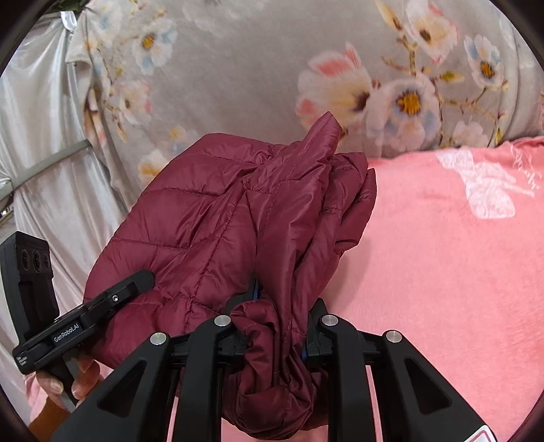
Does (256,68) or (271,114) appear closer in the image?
(256,68)

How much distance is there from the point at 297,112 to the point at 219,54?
222mm

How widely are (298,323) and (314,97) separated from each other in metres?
0.43

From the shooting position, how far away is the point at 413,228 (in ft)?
0.87

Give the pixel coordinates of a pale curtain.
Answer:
(40, 153)

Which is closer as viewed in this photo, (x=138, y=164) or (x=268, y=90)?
(x=268, y=90)

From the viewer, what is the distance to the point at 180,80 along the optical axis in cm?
38.2

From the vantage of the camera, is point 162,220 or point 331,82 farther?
point 331,82

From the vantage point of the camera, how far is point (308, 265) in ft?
0.27

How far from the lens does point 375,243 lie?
27.9 centimetres

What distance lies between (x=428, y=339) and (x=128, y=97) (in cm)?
81.5

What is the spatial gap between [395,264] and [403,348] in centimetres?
21.6

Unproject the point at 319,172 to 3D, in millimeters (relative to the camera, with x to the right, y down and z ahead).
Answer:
(23, -28, 102)

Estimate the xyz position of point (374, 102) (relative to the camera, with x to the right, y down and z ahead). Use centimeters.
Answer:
(21.2, -26.2, 34.8)

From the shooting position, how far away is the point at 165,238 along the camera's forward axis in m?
0.13

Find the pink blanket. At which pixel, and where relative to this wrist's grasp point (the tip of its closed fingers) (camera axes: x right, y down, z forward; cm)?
(442,272), offset (20.3, 1.7, 6.1)

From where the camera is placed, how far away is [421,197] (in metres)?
0.31

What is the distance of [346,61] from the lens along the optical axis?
29.5 centimetres

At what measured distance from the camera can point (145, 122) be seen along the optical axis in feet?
1.58
